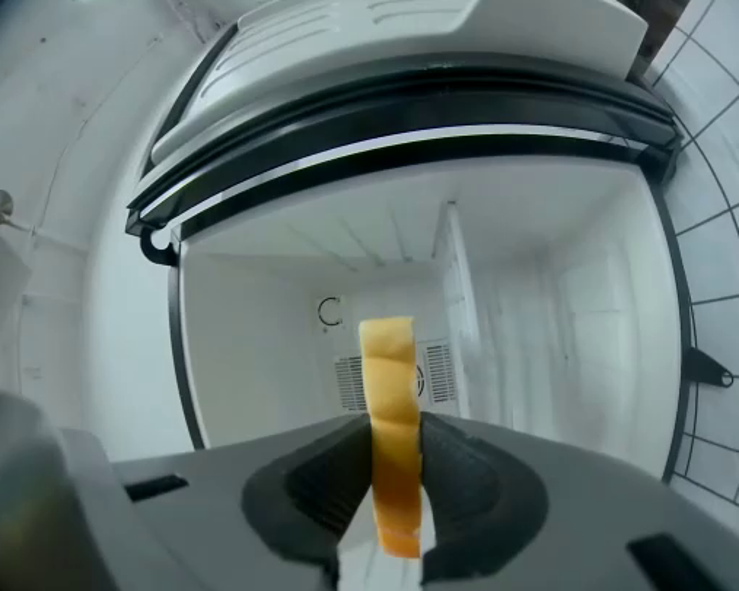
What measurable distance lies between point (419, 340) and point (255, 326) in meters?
0.220

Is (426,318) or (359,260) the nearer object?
(359,260)

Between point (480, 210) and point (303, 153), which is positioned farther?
point (480, 210)

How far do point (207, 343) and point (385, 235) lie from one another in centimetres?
19.4

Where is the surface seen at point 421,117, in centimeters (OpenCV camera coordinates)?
(2.6, -9.9, 10.2)

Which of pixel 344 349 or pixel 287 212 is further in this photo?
pixel 344 349

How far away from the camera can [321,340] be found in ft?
1.151

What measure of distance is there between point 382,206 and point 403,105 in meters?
0.073

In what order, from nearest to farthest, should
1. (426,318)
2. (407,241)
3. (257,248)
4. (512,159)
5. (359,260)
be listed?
(512,159), (257,248), (407,241), (359,260), (426,318)

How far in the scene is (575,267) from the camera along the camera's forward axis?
0.689 feet

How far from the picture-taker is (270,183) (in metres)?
0.141

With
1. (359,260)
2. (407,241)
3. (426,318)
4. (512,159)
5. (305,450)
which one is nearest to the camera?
(305,450)

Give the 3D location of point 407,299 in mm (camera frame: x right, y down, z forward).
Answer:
(57, 6, 330)

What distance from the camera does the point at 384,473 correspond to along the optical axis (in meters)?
0.090

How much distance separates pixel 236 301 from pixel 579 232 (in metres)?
0.390

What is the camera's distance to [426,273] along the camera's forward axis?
0.326 metres

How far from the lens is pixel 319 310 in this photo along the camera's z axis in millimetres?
356

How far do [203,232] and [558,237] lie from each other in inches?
15.07

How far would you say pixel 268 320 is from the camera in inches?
10.21

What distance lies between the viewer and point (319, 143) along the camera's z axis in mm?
114

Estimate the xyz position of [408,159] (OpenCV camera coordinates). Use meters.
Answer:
(0.023, -0.085, 0.126)

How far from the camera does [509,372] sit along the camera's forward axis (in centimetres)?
27.9

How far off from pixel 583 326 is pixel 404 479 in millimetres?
289
